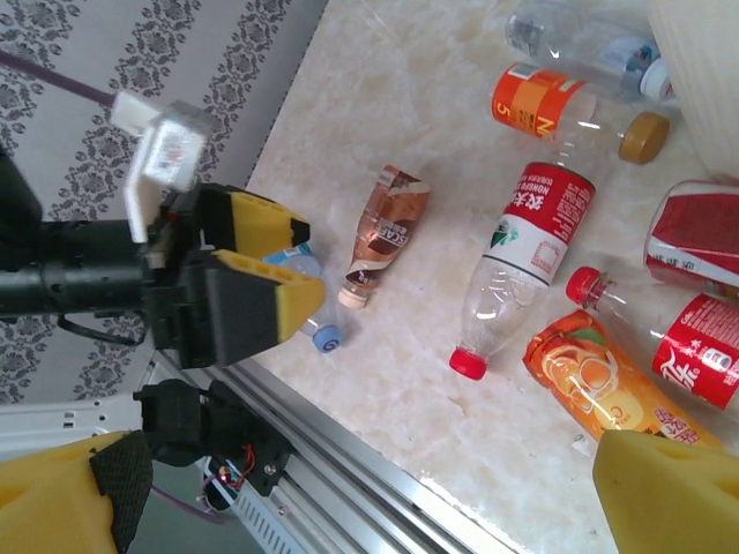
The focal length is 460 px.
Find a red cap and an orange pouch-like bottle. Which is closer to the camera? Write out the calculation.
Red cap: at (465, 362), depth ≈ 38.9 cm
Orange pouch-like bottle: at (573, 357), depth ≈ 31.9 cm
Depths: 31.9 < 38.9
Closer: orange pouch-like bottle
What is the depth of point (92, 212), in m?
0.70
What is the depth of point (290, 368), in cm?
58.7
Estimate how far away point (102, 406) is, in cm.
48.4
